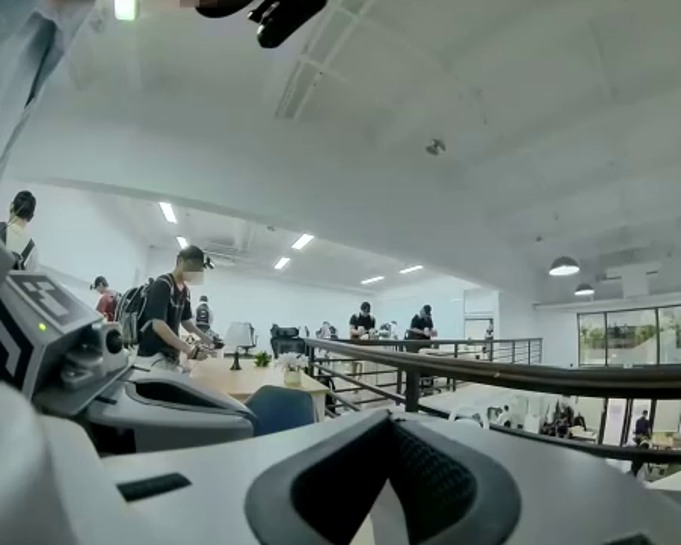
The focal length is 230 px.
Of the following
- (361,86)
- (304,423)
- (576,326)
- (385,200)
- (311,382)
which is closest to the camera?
(304,423)

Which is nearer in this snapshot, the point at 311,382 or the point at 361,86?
the point at 311,382

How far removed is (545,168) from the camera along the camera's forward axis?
2375mm

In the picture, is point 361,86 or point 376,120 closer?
point 361,86

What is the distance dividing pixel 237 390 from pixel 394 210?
2.700 meters

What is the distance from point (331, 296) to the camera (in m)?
6.396

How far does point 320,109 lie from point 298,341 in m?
2.950

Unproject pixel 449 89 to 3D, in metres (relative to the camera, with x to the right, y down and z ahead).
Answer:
(1.058, -2.019, 1.944)

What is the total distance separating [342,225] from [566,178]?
3.507 m

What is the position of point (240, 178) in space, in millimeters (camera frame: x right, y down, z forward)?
(-1007, -931, 2205)

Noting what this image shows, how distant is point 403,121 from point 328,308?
494.3cm

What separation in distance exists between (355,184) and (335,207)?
41.8 centimetres

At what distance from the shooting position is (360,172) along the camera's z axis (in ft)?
9.173

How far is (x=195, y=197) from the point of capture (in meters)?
2.006

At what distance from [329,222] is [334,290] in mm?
3980

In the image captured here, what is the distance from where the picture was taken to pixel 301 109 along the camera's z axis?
2.286m

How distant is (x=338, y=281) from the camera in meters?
6.251

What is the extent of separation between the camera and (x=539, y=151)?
2.203m

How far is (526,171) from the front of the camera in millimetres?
2577

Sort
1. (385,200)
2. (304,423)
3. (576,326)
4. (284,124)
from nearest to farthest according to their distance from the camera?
(304,423)
(284,124)
(385,200)
(576,326)

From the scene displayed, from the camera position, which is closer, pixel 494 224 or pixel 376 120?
pixel 376 120

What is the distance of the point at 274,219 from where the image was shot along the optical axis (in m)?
2.367

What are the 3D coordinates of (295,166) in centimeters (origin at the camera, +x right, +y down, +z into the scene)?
(-51.8, -115.6, 245.4)
